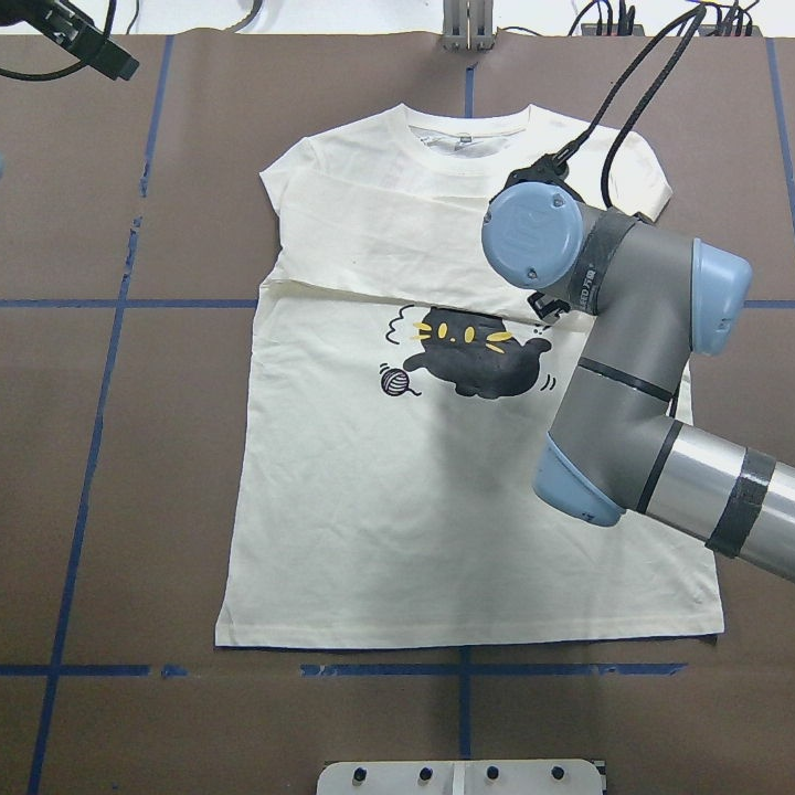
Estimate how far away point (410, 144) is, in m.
0.968
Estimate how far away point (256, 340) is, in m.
0.879
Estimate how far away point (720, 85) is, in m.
1.021
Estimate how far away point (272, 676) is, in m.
0.754
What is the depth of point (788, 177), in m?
0.972
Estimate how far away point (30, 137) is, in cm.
97.6
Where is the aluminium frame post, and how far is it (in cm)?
(467, 24), 99.1 cm
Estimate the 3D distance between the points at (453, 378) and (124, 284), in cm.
40.3
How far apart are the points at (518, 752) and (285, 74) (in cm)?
86.8
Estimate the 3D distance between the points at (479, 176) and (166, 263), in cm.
39.1
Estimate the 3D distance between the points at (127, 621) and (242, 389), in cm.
26.3
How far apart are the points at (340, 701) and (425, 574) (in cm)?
14.4
